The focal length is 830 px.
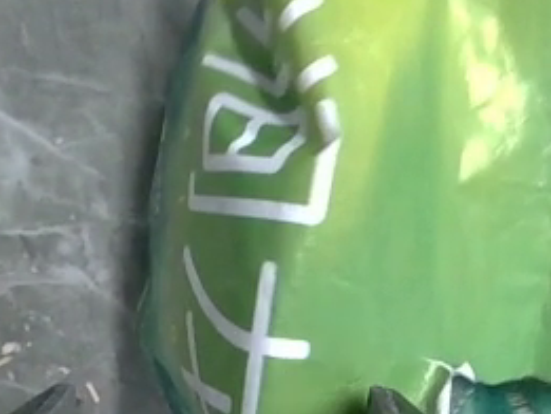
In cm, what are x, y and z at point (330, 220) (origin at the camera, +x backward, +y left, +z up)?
(-14.7, -1.0, -0.3)

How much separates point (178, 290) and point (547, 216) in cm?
8.1

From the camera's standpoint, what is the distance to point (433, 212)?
0.166m

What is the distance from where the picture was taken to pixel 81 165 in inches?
9.25

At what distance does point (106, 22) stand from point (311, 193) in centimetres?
11.8

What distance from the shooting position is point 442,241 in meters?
0.167

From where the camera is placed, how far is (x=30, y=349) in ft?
0.742

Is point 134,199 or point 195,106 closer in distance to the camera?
point 195,106

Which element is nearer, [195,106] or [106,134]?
[195,106]

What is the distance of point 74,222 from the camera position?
234 millimetres

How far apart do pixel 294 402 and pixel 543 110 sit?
0.272ft

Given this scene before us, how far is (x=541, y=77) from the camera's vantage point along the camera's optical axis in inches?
7.02

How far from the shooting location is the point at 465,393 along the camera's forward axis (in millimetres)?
188

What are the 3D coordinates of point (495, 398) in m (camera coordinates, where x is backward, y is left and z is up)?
(-0.192, -0.051, -0.045)

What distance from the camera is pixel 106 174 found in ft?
0.785

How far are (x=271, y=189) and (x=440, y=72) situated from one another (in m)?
0.045

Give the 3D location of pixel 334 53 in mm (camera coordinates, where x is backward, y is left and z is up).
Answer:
(-151, -10, 27)

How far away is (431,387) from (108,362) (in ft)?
0.366

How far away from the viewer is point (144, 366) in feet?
0.808

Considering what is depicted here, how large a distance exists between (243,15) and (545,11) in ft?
0.207
